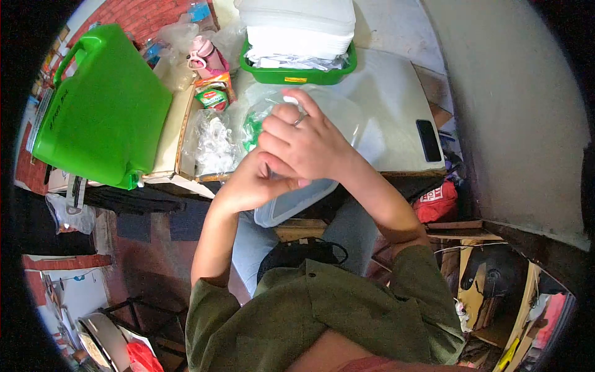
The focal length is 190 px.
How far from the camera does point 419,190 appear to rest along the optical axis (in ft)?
2.397

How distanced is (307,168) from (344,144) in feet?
0.203

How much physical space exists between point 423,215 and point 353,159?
4.118 ft

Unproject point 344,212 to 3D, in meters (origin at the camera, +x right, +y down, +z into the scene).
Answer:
(0.140, 0.082, 0.687)

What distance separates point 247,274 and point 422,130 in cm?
80.1

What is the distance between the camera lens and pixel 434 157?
58.4 cm

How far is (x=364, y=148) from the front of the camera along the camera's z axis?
1.961ft

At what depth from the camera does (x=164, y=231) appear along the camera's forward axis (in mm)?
1120

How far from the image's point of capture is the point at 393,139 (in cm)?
60.2

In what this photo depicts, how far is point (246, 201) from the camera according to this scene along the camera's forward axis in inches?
8.83

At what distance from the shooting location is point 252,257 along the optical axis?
0.555 m

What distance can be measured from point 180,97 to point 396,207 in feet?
2.106

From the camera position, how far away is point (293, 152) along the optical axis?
20.6cm

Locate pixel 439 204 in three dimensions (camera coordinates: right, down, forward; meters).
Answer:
(0.939, 0.099, 1.101)

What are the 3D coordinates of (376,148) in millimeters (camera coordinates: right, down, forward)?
(236, -141, 600)

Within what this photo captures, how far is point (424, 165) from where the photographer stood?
0.578 meters
